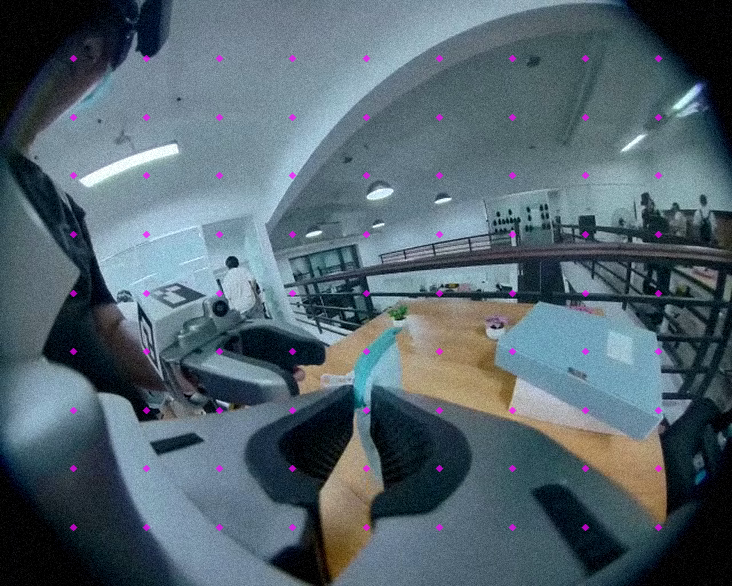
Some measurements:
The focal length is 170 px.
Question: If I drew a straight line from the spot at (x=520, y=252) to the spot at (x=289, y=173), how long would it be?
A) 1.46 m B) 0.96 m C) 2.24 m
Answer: C

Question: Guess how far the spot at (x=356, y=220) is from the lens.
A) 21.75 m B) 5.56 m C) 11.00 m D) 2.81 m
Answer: B

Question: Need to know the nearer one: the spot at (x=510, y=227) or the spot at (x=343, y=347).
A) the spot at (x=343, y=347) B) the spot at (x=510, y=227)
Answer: A

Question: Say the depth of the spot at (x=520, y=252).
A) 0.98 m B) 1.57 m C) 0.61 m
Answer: C

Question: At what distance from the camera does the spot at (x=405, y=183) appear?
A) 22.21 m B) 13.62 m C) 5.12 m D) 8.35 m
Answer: C

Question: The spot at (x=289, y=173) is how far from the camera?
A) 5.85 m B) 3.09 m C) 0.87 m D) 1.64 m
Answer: D

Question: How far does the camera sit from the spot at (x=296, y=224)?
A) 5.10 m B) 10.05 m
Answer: A

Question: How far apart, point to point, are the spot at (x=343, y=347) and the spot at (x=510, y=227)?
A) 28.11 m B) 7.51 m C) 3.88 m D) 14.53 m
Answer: B

